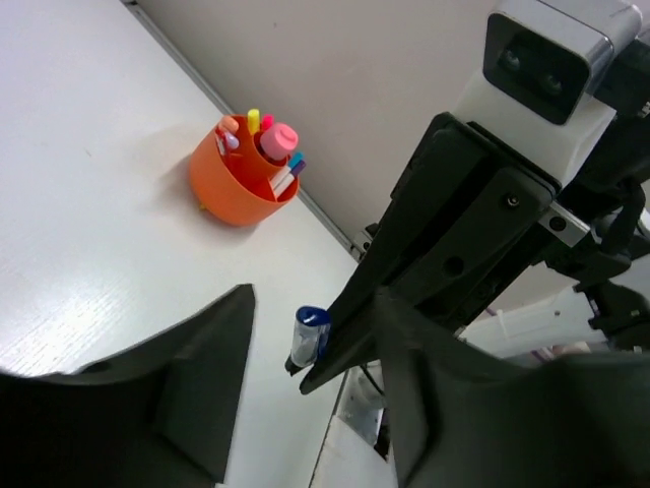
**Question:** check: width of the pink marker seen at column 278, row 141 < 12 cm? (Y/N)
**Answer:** Y.

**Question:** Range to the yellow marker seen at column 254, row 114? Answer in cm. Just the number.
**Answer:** 57.8

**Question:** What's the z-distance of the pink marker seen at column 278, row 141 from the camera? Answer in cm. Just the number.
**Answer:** 52.8

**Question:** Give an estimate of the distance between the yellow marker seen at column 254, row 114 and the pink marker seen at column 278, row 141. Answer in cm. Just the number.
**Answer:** 8.4

